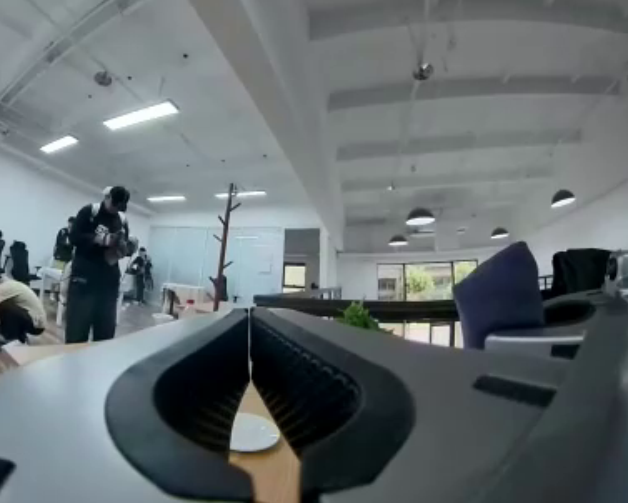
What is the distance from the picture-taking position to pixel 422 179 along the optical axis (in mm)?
5500

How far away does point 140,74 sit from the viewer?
2176 millimetres

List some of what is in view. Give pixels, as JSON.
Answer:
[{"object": "plate", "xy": [254, 432]}]

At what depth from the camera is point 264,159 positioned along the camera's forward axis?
484.7 cm

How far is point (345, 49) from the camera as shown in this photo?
7.640ft

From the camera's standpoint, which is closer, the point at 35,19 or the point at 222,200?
the point at 35,19

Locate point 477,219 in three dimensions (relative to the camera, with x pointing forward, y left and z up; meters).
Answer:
(6.566, -4.395, 0.676)

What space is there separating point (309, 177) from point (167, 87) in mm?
2378

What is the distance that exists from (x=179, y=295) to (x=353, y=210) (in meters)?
4.57

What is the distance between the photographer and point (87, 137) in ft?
10.52

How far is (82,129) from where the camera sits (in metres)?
2.95

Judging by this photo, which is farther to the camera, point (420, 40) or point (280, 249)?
point (280, 249)

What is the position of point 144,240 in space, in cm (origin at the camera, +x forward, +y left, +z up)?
(530.3, 409.2, 10.1)

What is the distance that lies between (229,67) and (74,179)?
4.36 m

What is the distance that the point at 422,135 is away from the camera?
4.14m

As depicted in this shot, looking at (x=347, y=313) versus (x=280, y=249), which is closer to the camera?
(x=347, y=313)

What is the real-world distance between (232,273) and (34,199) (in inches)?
179.00

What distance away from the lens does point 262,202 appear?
227.98 inches
